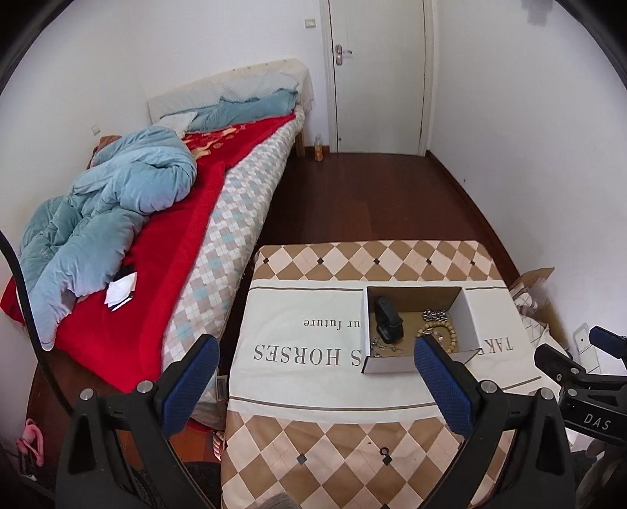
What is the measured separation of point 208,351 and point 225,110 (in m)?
2.02

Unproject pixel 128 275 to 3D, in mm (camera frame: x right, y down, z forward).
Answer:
(-445, 22, 447)

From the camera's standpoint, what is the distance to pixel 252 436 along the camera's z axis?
28.2 centimetres

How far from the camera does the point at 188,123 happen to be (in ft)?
5.10

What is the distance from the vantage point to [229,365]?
44.1cm

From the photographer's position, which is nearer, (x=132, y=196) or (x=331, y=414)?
(x=331, y=414)

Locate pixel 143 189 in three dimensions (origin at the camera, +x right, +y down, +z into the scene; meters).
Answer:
(-0.500, -0.223, 0.543)

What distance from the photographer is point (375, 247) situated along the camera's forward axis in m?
0.54

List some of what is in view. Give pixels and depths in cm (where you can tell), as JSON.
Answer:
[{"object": "bed", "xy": [220, 219], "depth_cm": 61.9}, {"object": "door", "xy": [376, 74], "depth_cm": 150.0}, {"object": "open white cardboard box", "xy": [386, 364], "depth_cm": 31.3}, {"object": "wooden bead bracelet", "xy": [441, 333]}, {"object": "black wristband", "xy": [388, 317], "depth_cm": 35.7}]

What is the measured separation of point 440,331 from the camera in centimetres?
38.0

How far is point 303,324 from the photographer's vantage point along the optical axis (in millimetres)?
416

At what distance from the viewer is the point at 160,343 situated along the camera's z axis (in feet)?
1.14

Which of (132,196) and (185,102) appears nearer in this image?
(132,196)

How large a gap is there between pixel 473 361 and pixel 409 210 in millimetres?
1222

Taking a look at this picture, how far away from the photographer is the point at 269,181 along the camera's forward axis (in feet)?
2.82

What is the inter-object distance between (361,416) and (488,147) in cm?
151.7

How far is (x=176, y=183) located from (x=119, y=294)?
35.8 centimetres

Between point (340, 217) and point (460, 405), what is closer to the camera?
point (460, 405)
